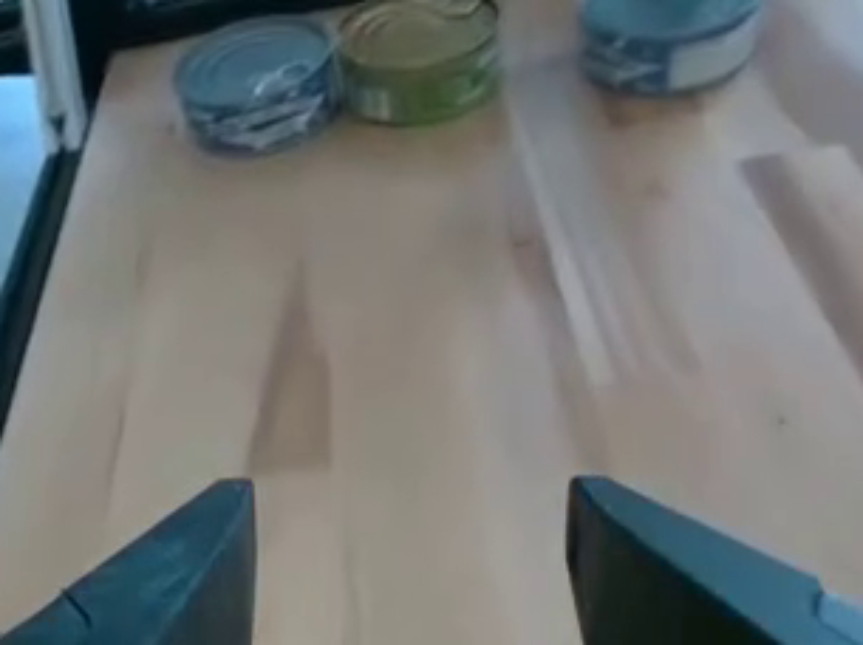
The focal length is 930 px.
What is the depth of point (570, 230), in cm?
38.5
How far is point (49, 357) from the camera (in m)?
0.393
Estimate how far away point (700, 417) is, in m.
0.310
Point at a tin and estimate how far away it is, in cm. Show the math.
Pixel: (669, 4)
Opposite edges: (581, 22), (759, 22)
Size in pixels = 759 - 581 = 178 px
True size: about 8.0 cm
Depth = focal length * true size / size in pixels = 930 * 8.0 / 178 = 41.8 cm
